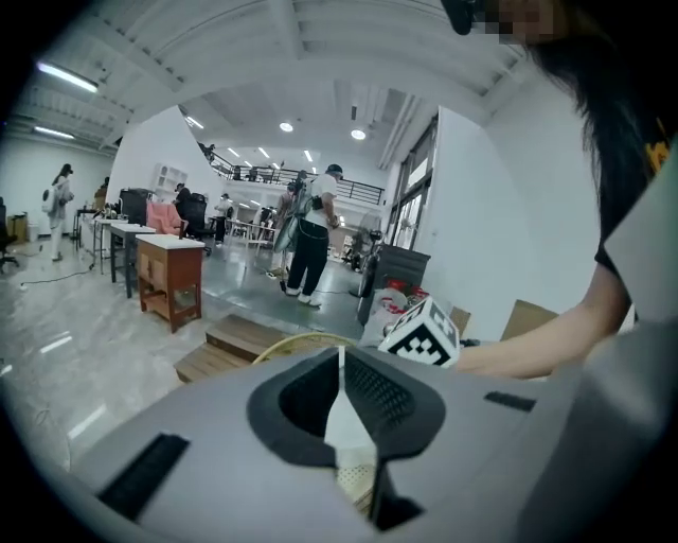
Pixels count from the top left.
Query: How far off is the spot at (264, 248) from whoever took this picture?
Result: About 443.2 cm
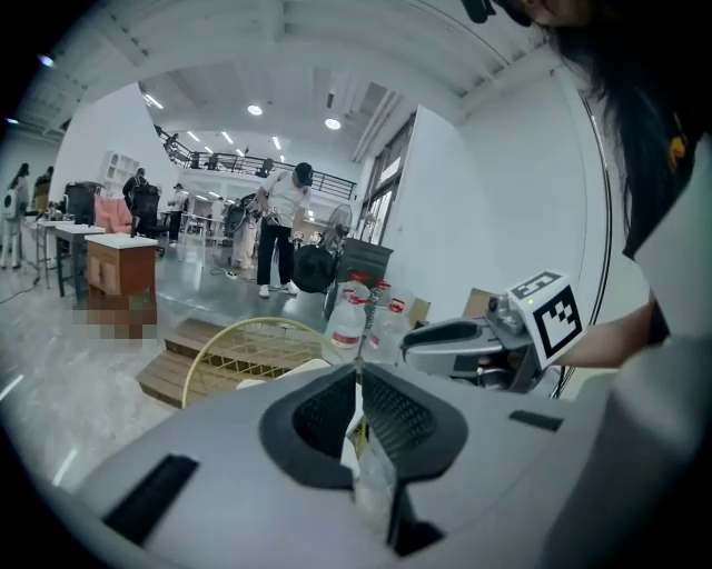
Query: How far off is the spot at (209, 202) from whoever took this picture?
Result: About 468.9 cm
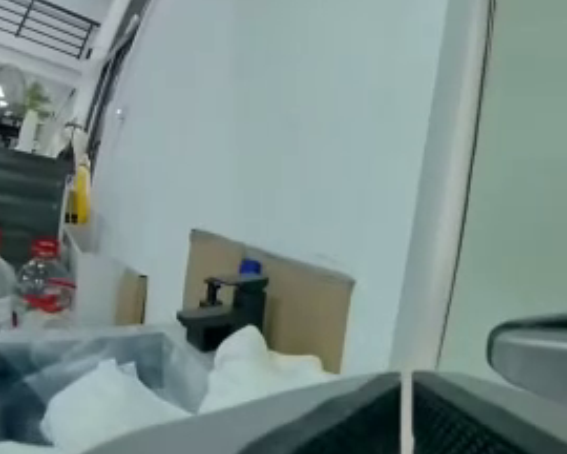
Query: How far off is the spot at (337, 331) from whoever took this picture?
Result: About 52.3 cm
